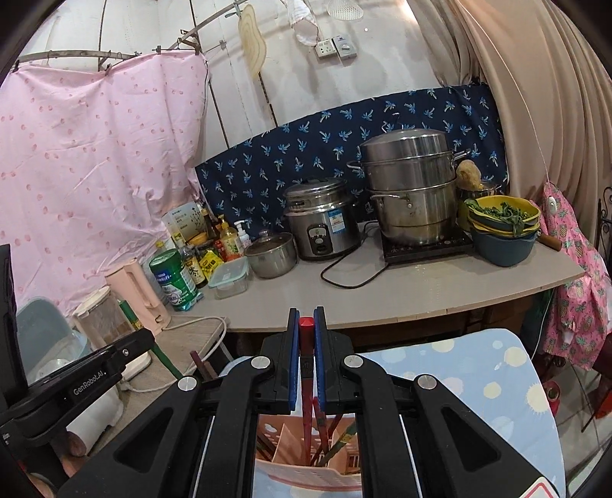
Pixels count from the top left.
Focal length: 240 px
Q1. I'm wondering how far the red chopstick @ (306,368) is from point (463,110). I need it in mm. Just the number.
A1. 1040

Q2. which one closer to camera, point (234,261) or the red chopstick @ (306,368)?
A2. red chopstick @ (306,368)

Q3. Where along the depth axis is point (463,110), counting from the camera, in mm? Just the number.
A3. 651

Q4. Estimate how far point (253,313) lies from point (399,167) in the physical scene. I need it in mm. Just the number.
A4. 561

